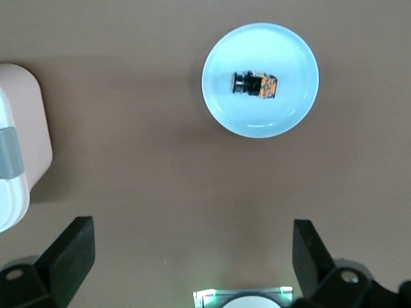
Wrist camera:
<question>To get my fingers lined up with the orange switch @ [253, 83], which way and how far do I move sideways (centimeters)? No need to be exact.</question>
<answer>About 7 cm right.</answer>
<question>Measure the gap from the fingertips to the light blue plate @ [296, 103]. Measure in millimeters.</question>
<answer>Around 423 mm, I'd say.</answer>
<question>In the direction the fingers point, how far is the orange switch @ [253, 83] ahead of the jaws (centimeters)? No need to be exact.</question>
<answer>Around 37 cm to go.</answer>
